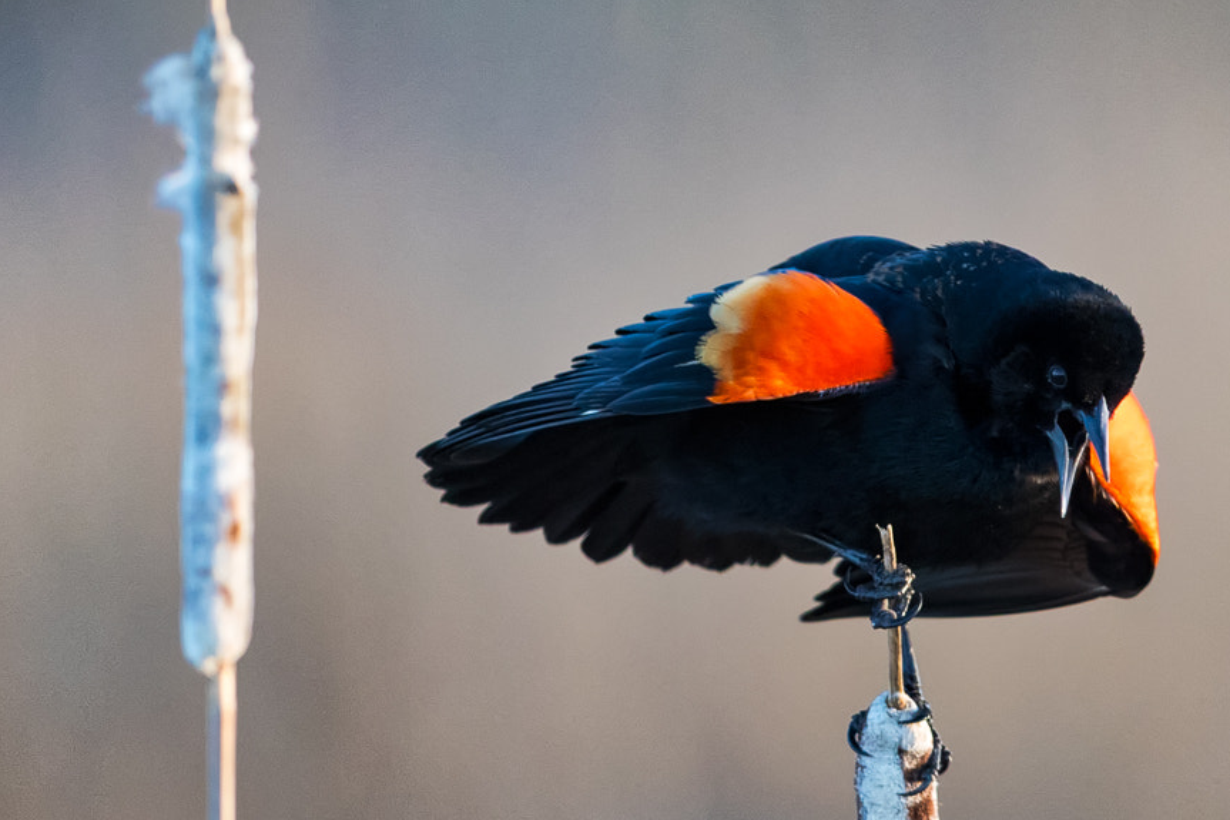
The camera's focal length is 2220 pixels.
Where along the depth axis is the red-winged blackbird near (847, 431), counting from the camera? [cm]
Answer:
54.1 centimeters, roughly.
